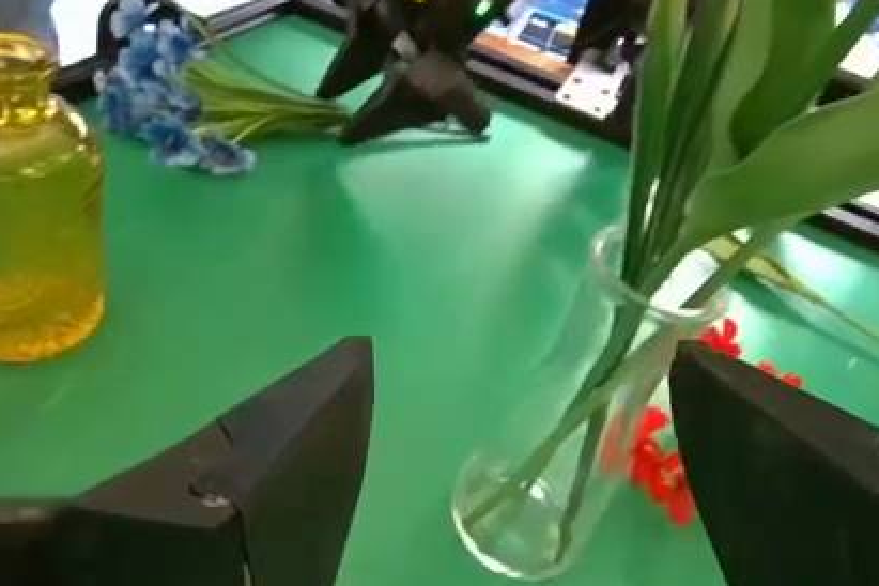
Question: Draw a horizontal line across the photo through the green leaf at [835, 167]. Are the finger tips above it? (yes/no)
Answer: No.

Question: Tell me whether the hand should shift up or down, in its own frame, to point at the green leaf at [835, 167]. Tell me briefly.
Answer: Go up.

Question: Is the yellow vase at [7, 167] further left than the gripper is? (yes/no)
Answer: yes

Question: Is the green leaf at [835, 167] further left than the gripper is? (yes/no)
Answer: no

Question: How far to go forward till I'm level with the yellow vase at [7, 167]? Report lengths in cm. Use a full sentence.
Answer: Projected onto the approach axis, the distance from the fingertips to the yellow vase at [7, 167] comes to 15.3 cm.

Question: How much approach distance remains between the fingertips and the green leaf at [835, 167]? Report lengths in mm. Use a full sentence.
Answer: In the gripper's forward direction, the gap from the tips to the green leaf at [835, 167] measures 42 mm.

